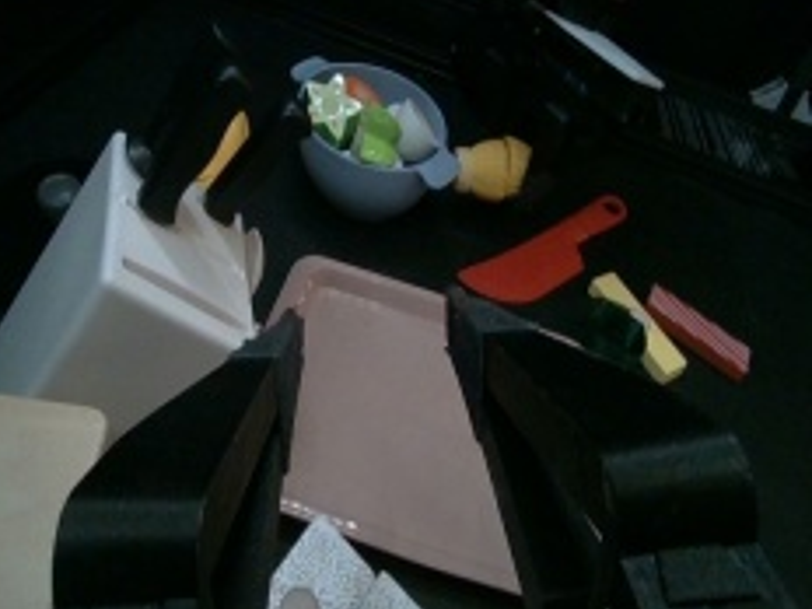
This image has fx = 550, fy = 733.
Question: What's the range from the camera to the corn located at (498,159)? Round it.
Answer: The camera is 0.46 m from the corn located at (498,159).

